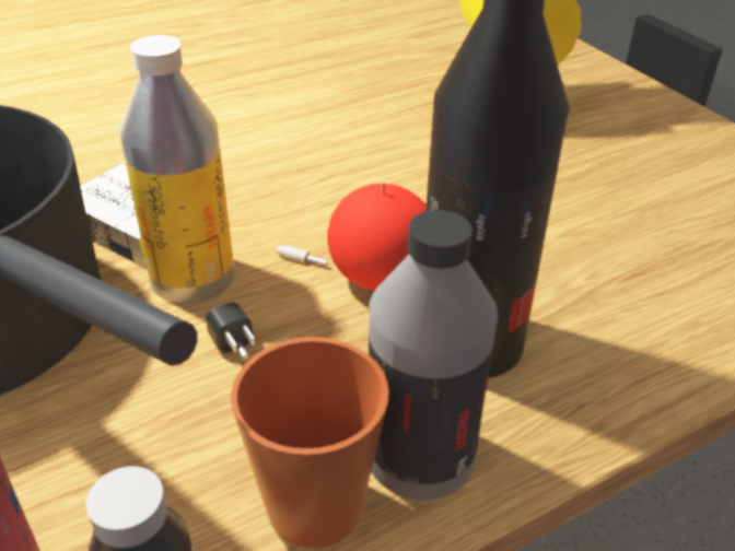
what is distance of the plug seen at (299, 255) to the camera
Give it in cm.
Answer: Around 63.0 centimetres
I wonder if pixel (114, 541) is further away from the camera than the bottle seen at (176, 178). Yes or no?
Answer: No
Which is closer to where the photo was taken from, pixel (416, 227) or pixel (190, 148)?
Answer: Pixel (416, 227)
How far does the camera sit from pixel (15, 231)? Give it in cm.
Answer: Around 47.5 centimetres
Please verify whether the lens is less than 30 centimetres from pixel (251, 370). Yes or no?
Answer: No
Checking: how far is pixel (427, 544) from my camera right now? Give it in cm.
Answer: Around 44.3 centimetres
